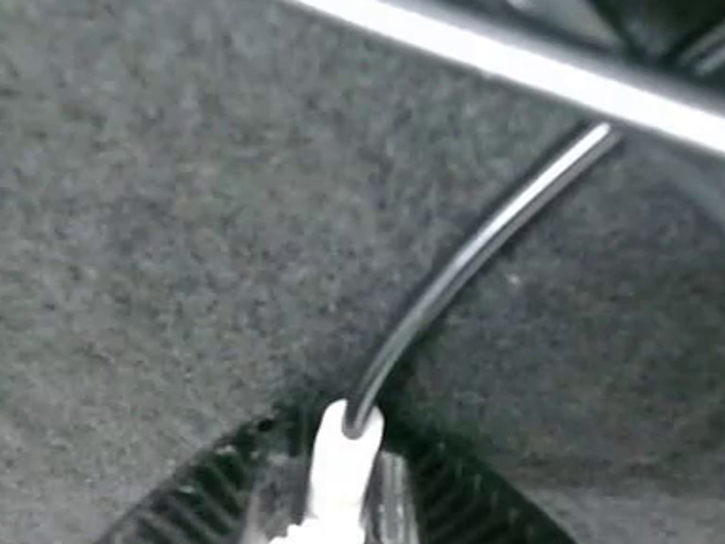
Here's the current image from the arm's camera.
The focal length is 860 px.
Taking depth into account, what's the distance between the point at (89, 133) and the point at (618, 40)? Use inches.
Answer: 2.0
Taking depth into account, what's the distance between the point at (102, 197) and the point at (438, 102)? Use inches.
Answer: 1.6
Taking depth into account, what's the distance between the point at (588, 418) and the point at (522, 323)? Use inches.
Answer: 0.7
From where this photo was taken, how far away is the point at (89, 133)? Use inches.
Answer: 3.5
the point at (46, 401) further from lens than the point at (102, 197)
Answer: Yes
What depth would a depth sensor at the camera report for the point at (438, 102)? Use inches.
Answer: 3.1
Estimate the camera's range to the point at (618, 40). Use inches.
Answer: 2.8
